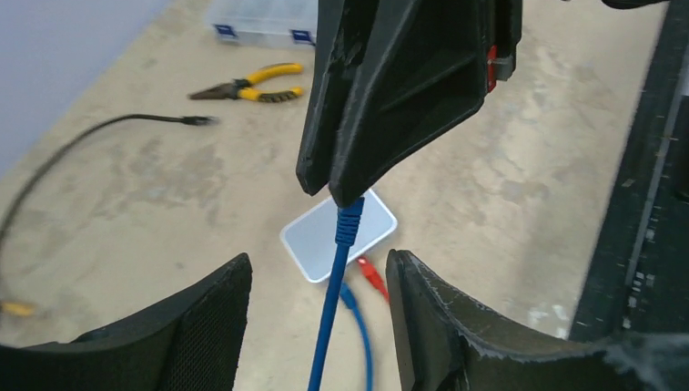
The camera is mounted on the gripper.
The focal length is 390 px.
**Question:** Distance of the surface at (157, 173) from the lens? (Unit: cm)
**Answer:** 49.2 centimetres.

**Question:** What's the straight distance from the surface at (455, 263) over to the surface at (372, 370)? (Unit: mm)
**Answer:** 125 millimetres.

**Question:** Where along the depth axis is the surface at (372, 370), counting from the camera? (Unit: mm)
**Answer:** 332 millimetres.

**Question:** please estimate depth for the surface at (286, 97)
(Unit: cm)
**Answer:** 50.3 centimetres.

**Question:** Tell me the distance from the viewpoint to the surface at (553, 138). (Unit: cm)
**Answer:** 42.0 centimetres.

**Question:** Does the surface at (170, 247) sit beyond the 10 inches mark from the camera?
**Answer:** Yes.

